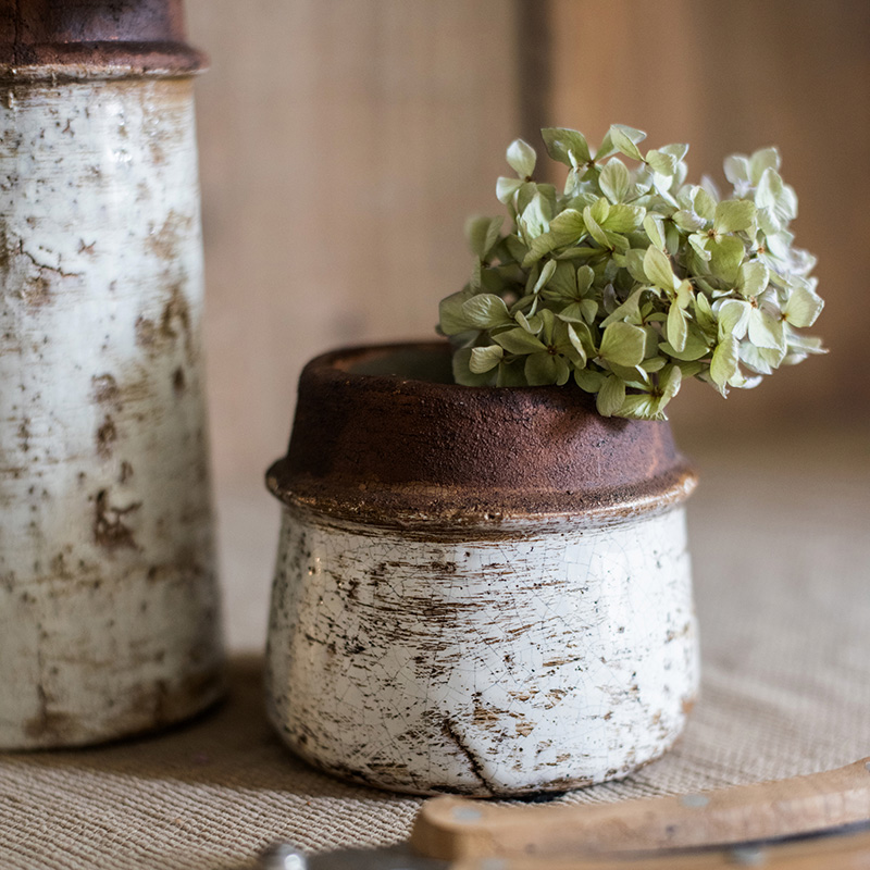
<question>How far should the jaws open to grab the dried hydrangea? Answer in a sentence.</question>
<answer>My estimate is 9.1 centimeters.</answer>
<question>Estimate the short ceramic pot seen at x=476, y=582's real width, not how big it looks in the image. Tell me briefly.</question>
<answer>12.0 centimeters or so.</answer>
